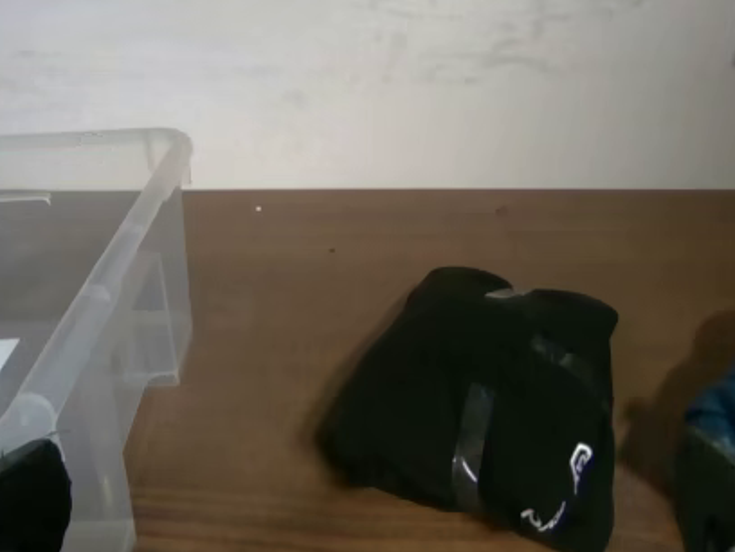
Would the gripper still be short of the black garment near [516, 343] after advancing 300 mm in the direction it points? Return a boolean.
false
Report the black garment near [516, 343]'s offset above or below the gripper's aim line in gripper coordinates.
98 mm down
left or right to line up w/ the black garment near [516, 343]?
right
